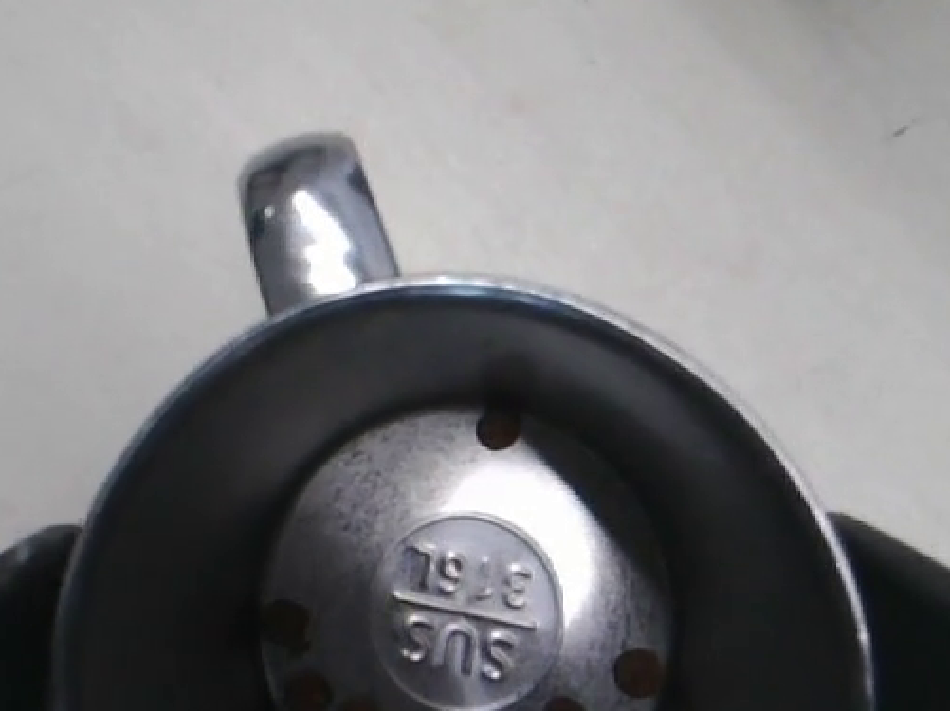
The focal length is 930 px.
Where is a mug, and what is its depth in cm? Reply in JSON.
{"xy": [450, 577], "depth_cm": 13.4}
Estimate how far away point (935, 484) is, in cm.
17.2
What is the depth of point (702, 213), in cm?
18.0
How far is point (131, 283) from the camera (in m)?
0.18
